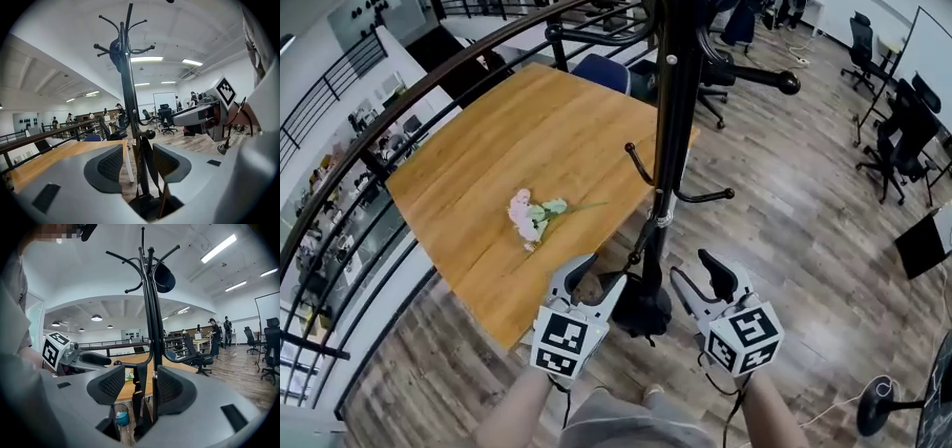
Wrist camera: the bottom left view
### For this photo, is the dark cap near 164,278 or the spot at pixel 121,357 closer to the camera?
The dark cap near 164,278.

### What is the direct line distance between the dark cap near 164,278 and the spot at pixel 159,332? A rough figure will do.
About 0.30 metres.

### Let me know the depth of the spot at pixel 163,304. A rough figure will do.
About 4.37 metres.

